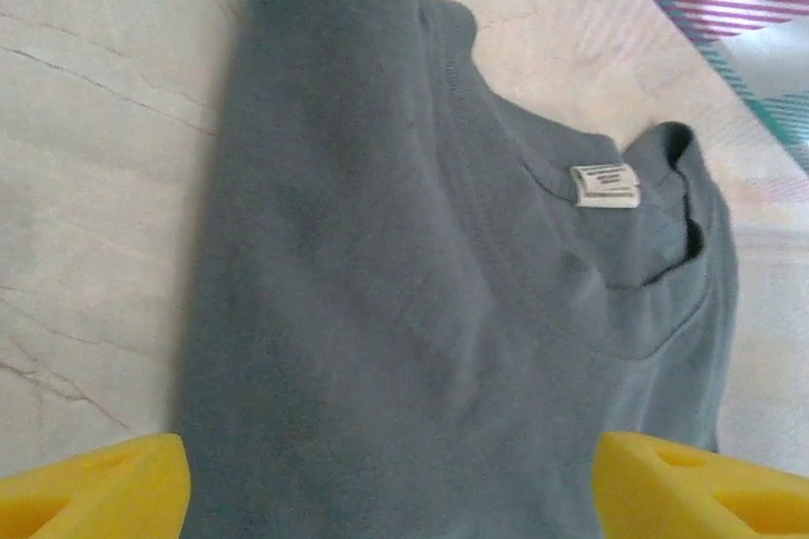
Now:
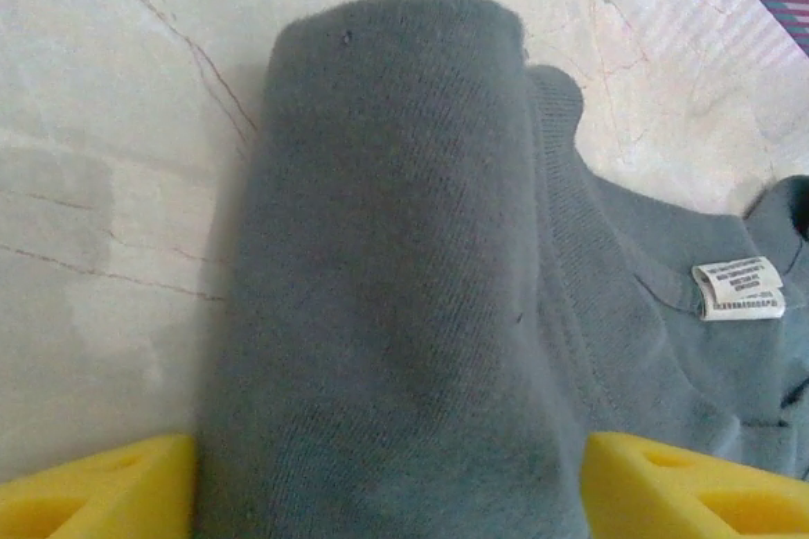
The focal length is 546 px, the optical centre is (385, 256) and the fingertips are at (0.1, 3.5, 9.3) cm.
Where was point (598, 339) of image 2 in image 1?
[486, 193]
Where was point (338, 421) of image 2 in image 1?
[293, 192]
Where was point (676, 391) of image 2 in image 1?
[549, 243]
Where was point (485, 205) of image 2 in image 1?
[387, 43]
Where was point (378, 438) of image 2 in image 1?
[319, 202]
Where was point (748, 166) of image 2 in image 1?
[629, 111]
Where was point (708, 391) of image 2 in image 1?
[575, 249]
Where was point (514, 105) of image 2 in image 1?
out of view
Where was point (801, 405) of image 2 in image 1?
[660, 285]
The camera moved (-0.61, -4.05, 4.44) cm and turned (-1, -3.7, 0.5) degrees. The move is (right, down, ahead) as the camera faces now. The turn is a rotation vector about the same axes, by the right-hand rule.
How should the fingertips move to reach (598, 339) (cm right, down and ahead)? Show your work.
Same point in image 1: (486, 193)
Lens distortion: small
Without the rotation = (486, 193) rotated by (1, 3.7, -0.5) degrees = (523, 181)
Disparity in y = 181 − 339 = -158 px
Pixels from centre = 181 − 256 = -75 px
Depth = (focal length × move down − pixels from centre × move ahead) / disparity = (546 × (-4.05) − (-75) × 4.44) / (-158) = (-2211.3 − (-333)) / (-158) = -1878.3 / (-158) = 11.9 cm
Right of the camera = (x − centre x) × depth / focal length = (598 − 385) × 11.9 / 546 = 4.6 cm
Down from the camera = (y − centre y) × depth / focal length = (339 − 256) × 11.9 / 546 = 1.8 cm
Offset = (right, down, depth) − fingertips = (4.6, 1.8, 11.9) − (0.1, 3.5, 9.3) = (4.5, -1.7, 2.6) cm
Between the fingers? no
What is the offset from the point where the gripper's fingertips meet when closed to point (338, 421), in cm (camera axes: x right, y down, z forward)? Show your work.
Same point in image 1: (293, 192)
Lens distortion: small
Without the rotation = (293, 192) rotated by (1, 3.7, -0.5) degrees = (328, 184)
Disparity in y = 184 − 421 = -237 px
Pixels from centre = 184 − 256 = -72 px
Depth = (focal length × move down − pixels from centre × move ahead) / disparity = (546 × (-4.05) − (-72) × 4.44) / (-237) = (-2211.3 − (-319.68)) / (-237) = -1891.62 / (-237) = 8.0 cm
Right of the camera = (x − centre x) × depth / focal length = (338 − 385) × 8.0 / 546 = -0.7 cm
Down from the camera = (y − centre y) × depth / focal length = (421 − 256) × 8.0 / 546 = 2.4 cm
Offset = (right, down, depth) − fingertips = (-0.7, 2.4, 8.0) − (0.1, 3.5, 9.3) = (-0.8, -1.1, -1.3) cm
Between the fingers? maybe
